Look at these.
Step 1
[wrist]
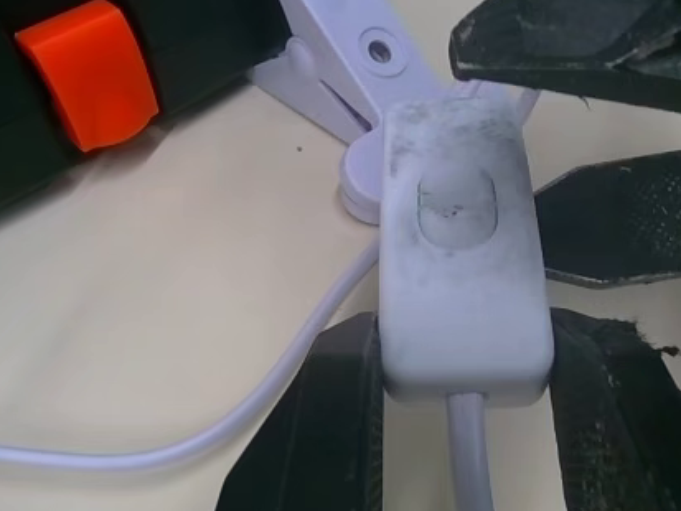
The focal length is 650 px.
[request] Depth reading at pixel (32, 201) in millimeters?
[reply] 228
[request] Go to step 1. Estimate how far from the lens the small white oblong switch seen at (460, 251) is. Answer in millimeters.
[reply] 93
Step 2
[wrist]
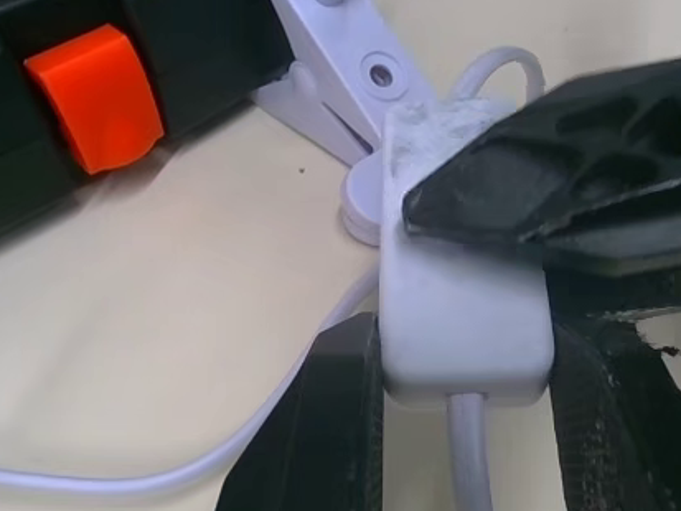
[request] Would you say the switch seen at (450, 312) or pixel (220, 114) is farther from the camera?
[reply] pixel (220, 114)
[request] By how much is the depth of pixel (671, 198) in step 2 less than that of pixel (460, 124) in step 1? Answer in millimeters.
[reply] 40
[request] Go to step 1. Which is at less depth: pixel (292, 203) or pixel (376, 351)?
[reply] pixel (376, 351)
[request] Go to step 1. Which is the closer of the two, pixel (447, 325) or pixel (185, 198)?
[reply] pixel (447, 325)
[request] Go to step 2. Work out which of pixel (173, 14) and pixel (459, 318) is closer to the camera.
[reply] pixel (459, 318)
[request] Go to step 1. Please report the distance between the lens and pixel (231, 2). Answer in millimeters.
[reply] 227
